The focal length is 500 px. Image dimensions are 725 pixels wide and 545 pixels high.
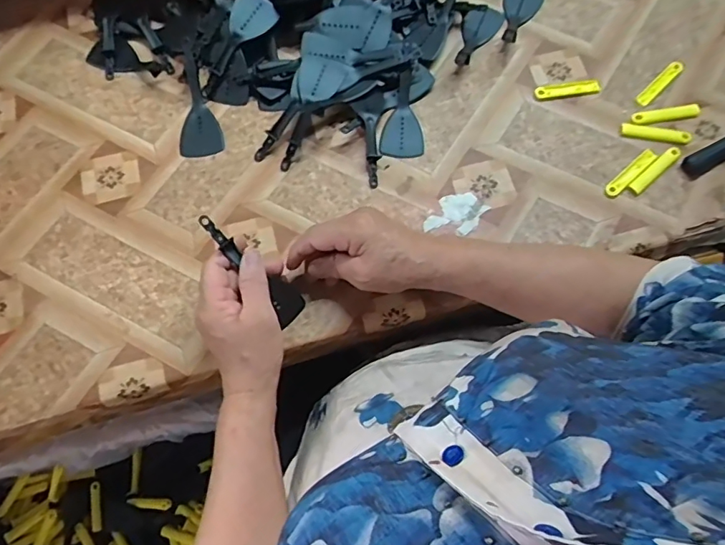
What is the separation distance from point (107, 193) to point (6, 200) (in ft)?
0.357

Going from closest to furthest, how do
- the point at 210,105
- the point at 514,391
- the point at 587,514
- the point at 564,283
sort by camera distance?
the point at 587,514
the point at 514,391
the point at 564,283
the point at 210,105

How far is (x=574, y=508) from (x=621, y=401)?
69mm

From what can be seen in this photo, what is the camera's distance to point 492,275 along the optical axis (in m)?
0.455

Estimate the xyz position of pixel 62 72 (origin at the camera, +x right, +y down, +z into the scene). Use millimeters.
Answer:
(-357, -238, 599)

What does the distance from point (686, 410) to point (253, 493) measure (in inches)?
12.13

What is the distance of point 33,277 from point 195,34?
32.3 centimetres

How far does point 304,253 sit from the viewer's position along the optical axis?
47.2cm

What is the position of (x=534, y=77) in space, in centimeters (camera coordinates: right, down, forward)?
(19.8, -22.5, 58.1)

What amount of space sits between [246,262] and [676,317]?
346mm

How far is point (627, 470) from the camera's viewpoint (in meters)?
0.240

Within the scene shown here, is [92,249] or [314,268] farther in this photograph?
[92,249]

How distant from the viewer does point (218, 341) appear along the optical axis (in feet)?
1.411

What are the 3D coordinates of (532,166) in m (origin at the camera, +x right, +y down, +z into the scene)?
(0.183, -0.114, 0.541)

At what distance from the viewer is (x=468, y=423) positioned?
0.969 feet

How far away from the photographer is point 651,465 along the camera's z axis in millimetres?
239

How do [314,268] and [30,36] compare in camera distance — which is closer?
[314,268]

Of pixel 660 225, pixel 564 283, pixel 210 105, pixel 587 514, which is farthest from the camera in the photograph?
pixel 210 105

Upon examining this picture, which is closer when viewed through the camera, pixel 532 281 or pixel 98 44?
pixel 532 281

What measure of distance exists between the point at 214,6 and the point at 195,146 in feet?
0.543

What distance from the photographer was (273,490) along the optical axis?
1.353 ft

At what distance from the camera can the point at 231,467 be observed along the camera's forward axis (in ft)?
1.325

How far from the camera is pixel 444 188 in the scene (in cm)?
54.3
